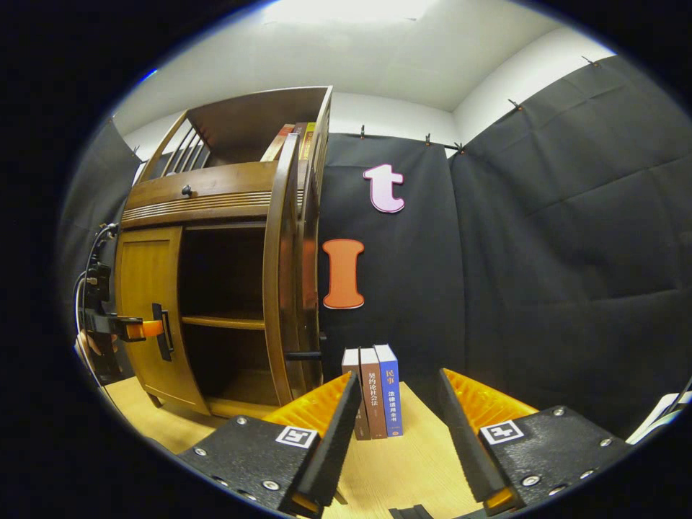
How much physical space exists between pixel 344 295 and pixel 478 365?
27.19 inches

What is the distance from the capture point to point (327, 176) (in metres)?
1.031

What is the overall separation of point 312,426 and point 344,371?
0.418 m

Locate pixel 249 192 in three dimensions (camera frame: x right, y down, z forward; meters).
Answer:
(-0.209, -0.157, 0.442)

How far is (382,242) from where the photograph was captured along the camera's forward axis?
983 mm

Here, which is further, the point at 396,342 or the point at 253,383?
the point at 396,342

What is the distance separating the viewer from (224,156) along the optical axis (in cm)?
87.3

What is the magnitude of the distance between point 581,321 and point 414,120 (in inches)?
90.18

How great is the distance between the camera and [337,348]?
919mm

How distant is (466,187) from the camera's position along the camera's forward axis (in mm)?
986

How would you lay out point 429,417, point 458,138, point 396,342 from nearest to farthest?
point 429,417 < point 396,342 < point 458,138

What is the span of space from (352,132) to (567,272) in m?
1.274

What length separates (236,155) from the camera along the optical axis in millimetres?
872

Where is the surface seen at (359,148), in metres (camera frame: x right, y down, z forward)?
(0.045, -0.659, 1.088)

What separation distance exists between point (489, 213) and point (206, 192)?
1.015 meters

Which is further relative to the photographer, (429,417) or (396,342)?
(396,342)

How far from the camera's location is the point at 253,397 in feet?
1.916

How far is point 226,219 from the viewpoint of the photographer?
16.95 inches

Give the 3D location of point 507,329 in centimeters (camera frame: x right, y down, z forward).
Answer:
(58.9, 29.9, 66.6)

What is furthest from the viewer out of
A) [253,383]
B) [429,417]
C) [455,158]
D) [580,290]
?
[455,158]

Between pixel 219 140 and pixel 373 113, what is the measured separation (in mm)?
1631

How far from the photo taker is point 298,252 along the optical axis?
43.5 cm

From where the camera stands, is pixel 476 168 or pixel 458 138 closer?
pixel 476 168
